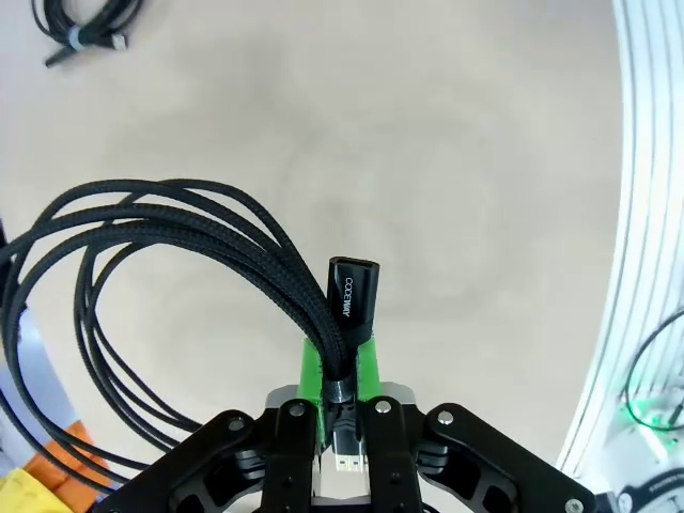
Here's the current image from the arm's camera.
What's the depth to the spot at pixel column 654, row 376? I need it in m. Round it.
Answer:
0.42 metres
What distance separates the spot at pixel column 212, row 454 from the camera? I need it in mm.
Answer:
88 millimetres
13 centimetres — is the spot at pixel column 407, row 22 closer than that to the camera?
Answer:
No
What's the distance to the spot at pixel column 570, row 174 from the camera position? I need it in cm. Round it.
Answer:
22 centimetres
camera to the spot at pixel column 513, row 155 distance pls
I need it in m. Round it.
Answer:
0.23 metres
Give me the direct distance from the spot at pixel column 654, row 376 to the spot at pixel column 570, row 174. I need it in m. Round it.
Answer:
0.43 metres
